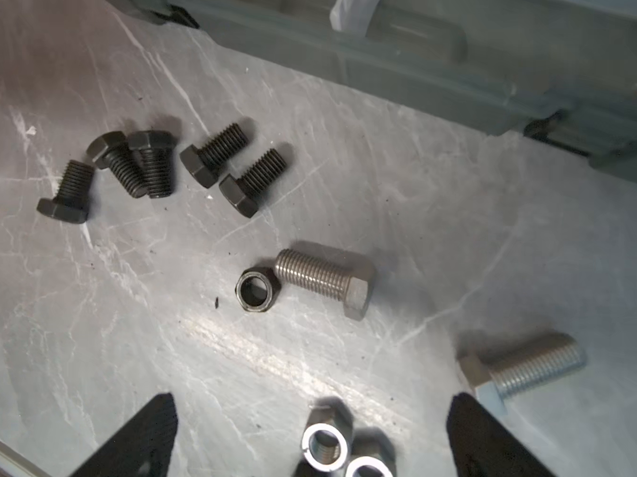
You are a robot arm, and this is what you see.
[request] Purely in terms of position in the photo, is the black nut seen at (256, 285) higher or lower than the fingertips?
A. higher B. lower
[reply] A
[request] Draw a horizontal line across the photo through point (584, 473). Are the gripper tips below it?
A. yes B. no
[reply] B
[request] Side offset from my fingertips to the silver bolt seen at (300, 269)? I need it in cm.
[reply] left by 0.3 cm
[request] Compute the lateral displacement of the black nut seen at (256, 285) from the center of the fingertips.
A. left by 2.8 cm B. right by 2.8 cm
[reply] A
